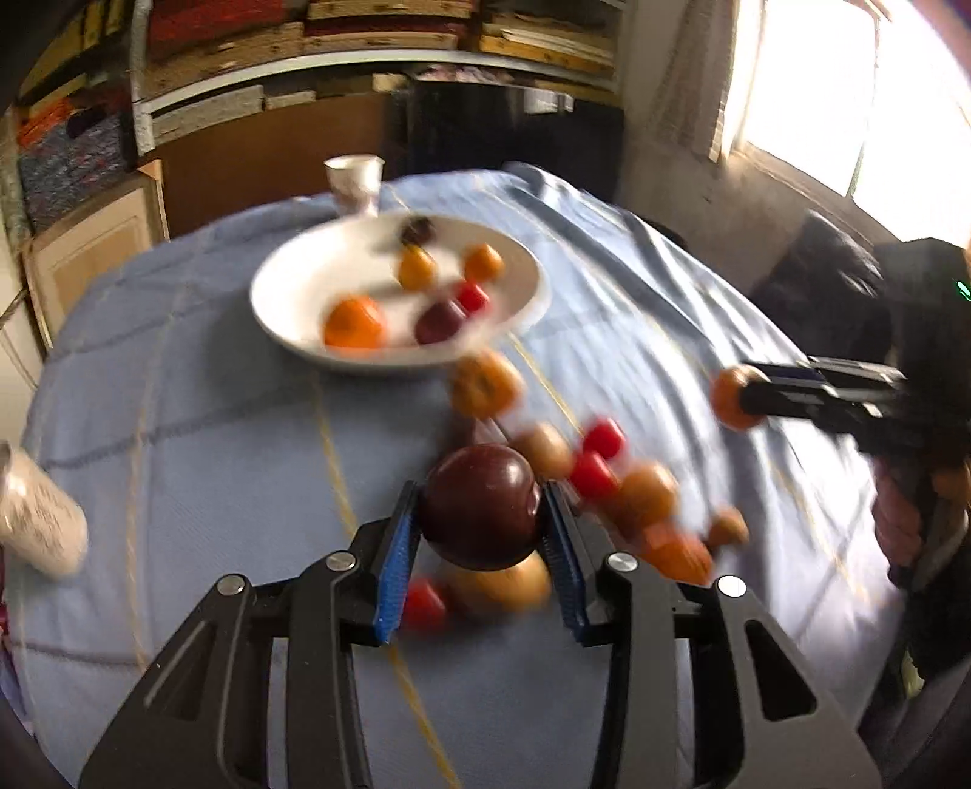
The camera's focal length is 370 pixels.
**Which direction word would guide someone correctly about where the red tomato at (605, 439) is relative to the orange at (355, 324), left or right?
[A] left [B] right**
[B] right

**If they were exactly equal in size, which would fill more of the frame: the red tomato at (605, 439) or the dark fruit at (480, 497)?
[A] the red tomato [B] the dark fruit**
[B] the dark fruit

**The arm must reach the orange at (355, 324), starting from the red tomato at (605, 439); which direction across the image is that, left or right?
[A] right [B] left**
[B] left

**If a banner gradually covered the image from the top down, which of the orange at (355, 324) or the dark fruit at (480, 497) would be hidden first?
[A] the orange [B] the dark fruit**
[A] the orange

